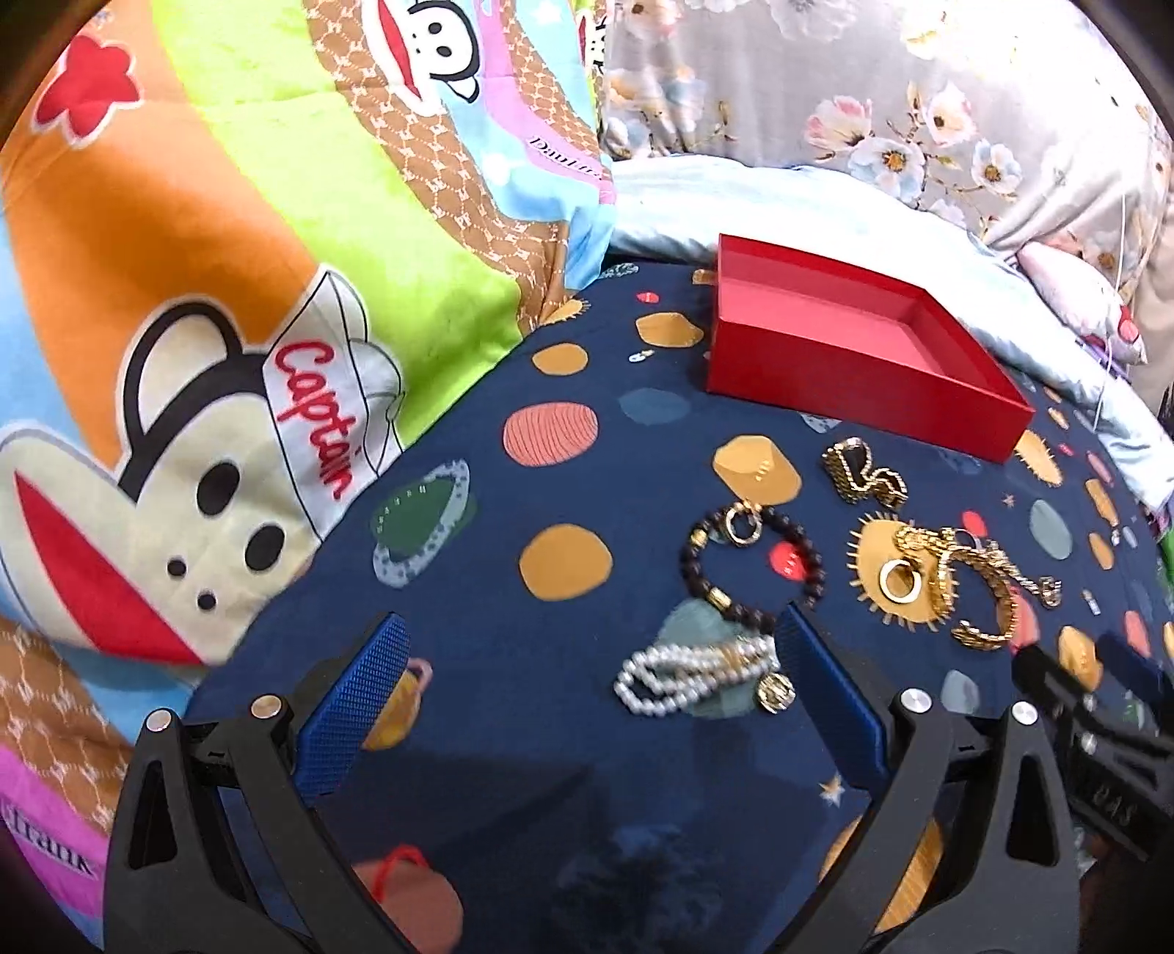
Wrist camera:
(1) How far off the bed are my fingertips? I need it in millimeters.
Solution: About 31mm
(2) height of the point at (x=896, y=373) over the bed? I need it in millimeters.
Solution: About 46mm
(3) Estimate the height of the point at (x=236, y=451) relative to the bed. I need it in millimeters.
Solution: About 44mm
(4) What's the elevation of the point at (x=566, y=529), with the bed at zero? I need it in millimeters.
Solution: About 0mm
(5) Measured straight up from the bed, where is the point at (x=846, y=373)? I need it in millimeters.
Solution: About 36mm
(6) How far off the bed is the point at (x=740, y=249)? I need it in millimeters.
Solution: About 37mm
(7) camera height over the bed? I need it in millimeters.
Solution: About 147mm
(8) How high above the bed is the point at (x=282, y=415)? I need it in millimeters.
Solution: About 45mm
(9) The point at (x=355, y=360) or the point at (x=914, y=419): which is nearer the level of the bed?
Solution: The point at (x=914, y=419)
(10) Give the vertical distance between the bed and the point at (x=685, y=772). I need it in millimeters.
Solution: About 0mm
